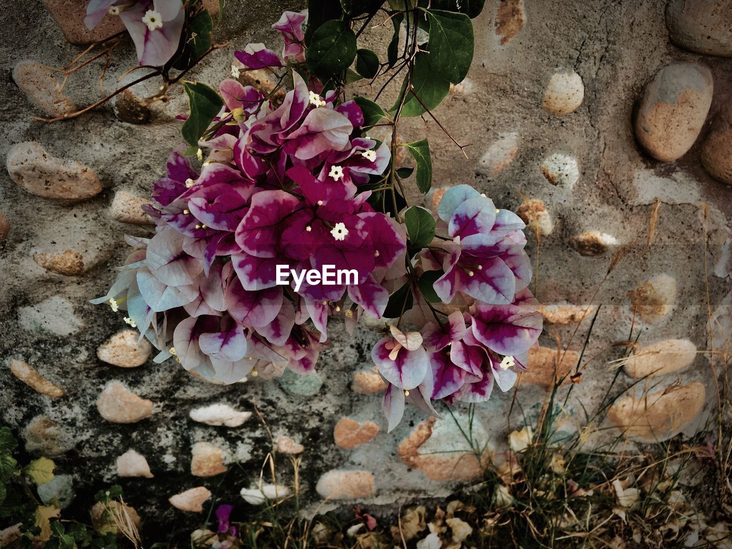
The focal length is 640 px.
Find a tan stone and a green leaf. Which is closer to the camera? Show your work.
Tan stone: pixel (673, 110), depth ≈ 74.4 cm
Green leaf: pixel (450, 44), depth ≈ 55.8 cm
Compare the depths: 55.8 < 74.4
Closer: green leaf
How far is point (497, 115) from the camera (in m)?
0.759
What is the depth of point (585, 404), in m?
0.963
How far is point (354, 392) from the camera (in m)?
0.925
